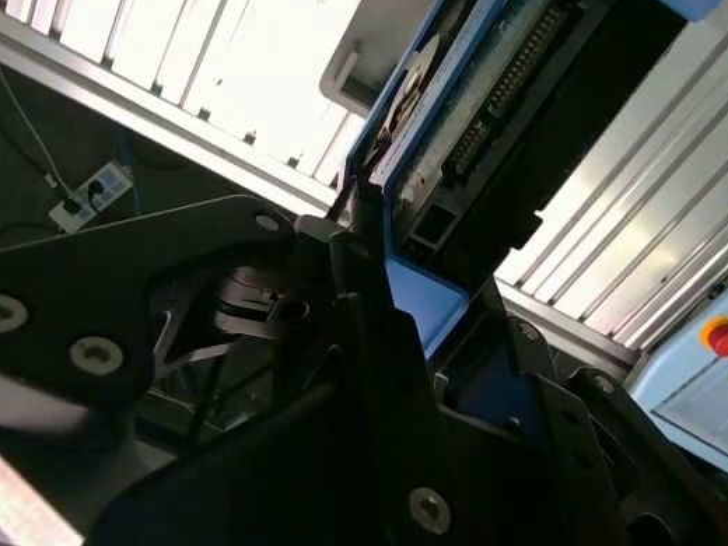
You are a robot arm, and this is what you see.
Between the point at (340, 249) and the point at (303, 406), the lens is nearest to the point at (303, 406).
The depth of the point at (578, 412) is 9.6cm.
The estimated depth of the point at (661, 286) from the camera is 52.9cm.
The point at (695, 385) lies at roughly 54.2cm from the camera.
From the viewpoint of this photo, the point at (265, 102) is 44.5cm away.
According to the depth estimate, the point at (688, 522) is 9.2cm from the camera.
